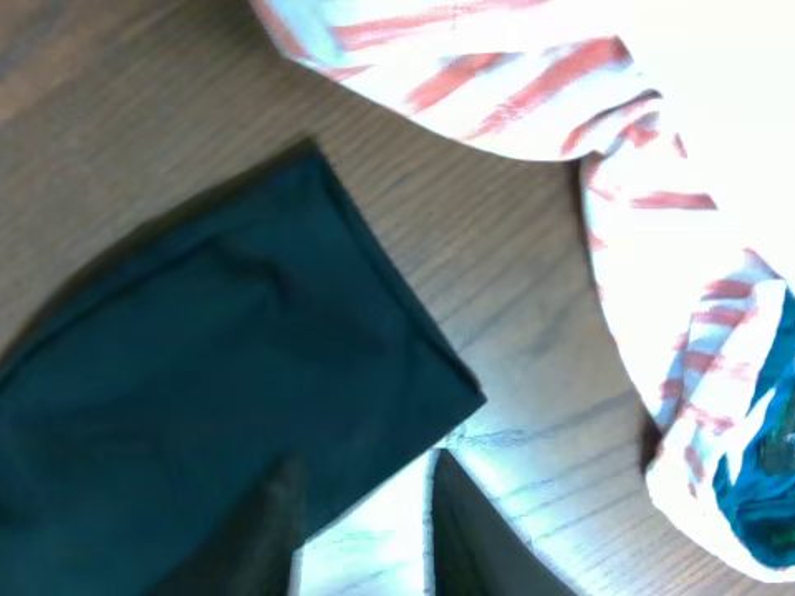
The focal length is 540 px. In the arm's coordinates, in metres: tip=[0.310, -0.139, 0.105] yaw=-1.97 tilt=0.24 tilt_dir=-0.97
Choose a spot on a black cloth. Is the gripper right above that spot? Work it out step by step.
Black cloth: at (245, 350)
Going straight down, the gripper lands at: (326, 319)
Offset right in the picture ≈ -0.031 m
Offset up in the picture ≈ -0.011 m
Picture right, in the arm's axes = (cos(yaw), sin(yaw)) = (cos(-1.97), sin(-1.97)) = (-0.389, -0.921)
Picture up, in the arm's axes = (-sin(yaw), cos(yaw)) = (0.921, -0.389)
Move = offset right · picture right + offset up · picture up = -0.031 · (-0.389, -0.921) + (-0.011) · (0.921, -0.389) = (0.002, 0.033) m
New position = tip + move = (0.310, -0.139) + (0.002, 0.033) = (0.312, -0.106) m
Distance to move = √(0.002² + 0.033²) = 0.033 m
Lined up (within 0.02 m)? 0.033 ≥ 0.02, so no
